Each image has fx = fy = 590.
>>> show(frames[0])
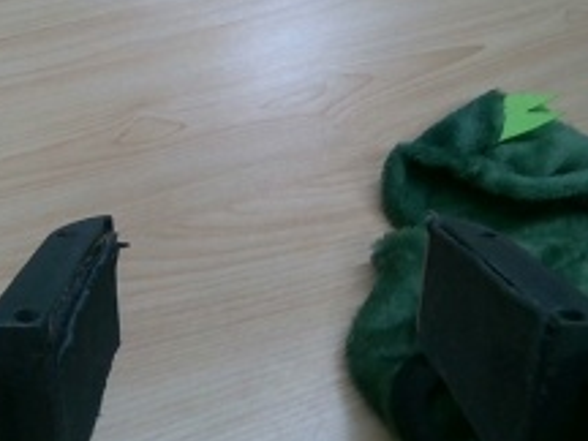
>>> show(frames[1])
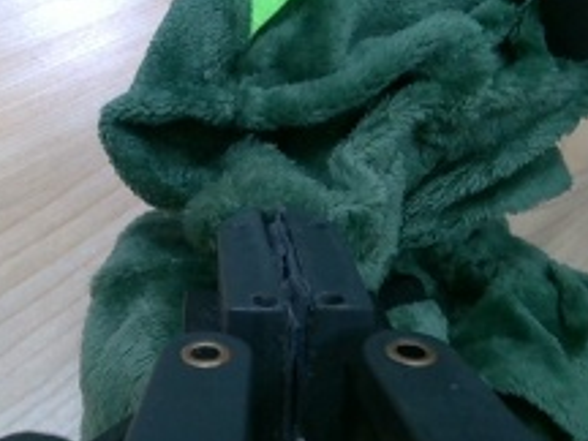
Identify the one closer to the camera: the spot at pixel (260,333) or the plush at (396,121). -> the spot at pixel (260,333)
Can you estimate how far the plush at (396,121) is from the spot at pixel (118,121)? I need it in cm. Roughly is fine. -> approx. 6 centimeters
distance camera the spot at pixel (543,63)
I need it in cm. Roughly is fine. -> approx. 16 centimeters
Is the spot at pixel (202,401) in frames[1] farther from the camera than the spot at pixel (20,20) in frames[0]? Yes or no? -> no
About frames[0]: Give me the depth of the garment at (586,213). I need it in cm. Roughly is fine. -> approx. 24 centimeters
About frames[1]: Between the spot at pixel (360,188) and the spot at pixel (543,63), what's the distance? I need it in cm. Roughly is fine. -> approx. 8 centimeters
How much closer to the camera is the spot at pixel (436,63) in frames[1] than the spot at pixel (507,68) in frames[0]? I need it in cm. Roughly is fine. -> 17 centimeters
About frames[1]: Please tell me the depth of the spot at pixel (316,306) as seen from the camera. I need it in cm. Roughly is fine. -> approx. 8 centimeters
